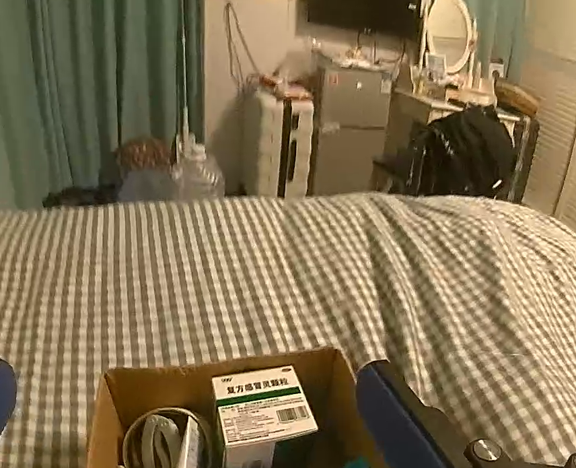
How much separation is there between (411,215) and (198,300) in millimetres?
415

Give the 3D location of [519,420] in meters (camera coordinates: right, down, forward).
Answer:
(0.226, 0.163, 0.314)

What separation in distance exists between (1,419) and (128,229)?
0.577 metres

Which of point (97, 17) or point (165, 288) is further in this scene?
point (97, 17)

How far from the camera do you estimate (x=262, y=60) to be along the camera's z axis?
6.915 ft

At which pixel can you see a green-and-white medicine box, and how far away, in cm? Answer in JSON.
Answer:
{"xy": [266, 407], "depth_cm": 31.3}

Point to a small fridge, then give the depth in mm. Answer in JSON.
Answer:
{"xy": [350, 127], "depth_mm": 2029}

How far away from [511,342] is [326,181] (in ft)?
5.723

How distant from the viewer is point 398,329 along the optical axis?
0.502 metres

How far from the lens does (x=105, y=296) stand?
1.663 ft

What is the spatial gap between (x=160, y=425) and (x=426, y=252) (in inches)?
18.51

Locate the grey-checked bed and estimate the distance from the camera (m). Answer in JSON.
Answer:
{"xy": [202, 282], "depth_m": 0.556}

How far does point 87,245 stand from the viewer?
1.906 ft

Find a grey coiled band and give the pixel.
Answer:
[149,450]

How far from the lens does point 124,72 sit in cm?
201.7

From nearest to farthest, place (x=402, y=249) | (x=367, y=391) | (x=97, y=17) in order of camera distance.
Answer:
(x=367, y=391), (x=402, y=249), (x=97, y=17)

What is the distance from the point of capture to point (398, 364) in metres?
0.460

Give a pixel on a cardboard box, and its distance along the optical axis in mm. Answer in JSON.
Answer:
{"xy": [94, 464], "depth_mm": 236}

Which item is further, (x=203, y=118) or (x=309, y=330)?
(x=203, y=118)

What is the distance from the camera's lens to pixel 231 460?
284 mm

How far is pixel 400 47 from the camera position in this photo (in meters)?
2.252

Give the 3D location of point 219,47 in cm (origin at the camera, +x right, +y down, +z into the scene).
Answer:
(-32.1, -99.3, 203.1)
